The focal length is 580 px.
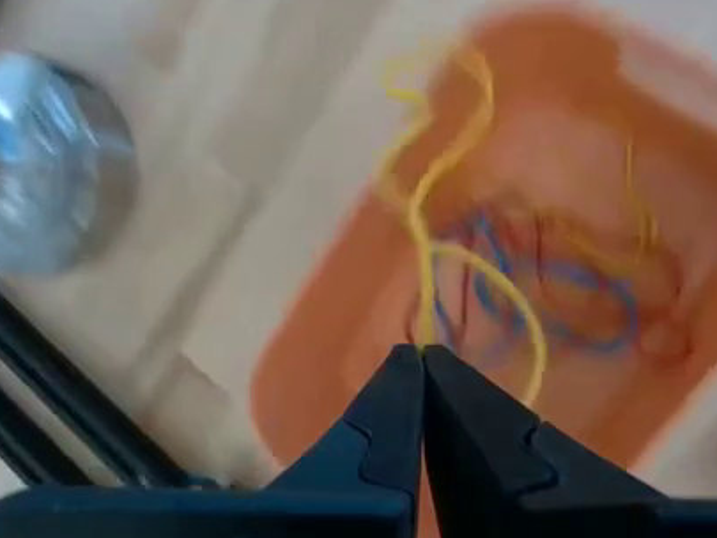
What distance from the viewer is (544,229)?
271mm

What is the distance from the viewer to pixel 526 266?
10.81 inches

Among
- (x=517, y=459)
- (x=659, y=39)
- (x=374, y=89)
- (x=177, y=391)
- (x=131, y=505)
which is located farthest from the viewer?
(x=177, y=391)

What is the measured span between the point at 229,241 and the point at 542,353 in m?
0.177

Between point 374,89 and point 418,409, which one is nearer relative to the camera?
point 418,409

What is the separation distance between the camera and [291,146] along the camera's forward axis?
0.309 m

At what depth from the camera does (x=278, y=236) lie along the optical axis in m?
0.313

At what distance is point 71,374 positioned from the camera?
1.153 feet

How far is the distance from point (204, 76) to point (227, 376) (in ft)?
0.560

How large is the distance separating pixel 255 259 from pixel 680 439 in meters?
0.226

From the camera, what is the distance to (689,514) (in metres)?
0.034

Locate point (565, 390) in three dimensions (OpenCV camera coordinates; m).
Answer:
(0.098, 0.057, 0.271)

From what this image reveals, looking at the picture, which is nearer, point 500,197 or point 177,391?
point 500,197

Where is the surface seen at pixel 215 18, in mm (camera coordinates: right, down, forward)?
(-81, -141, 320)

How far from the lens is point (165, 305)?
0.337 m

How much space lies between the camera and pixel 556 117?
0.873 feet

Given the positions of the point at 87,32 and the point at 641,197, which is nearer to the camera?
the point at 641,197

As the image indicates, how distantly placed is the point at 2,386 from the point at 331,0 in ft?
1.015

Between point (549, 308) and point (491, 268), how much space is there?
3.3 cm

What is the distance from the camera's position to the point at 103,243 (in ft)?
1.121

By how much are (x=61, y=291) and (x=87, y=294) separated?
0.068 feet

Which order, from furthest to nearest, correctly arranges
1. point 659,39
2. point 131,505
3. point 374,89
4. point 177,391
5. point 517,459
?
point 177,391 > point 374,89 > point 659,39 > point 517,459 > point 131,505

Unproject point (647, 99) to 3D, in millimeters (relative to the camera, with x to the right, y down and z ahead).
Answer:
(127, -74, 253)
